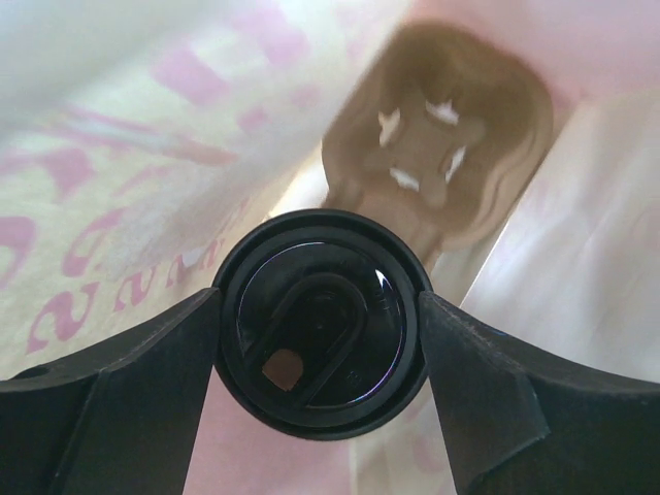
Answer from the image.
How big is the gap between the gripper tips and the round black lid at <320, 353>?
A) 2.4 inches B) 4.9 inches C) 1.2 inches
C) 1.2 inches
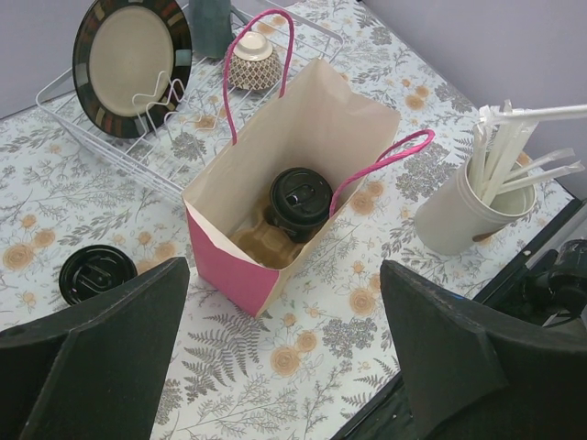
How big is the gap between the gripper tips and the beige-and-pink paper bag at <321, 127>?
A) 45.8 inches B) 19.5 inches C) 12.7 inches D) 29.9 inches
C) 12.7 inches
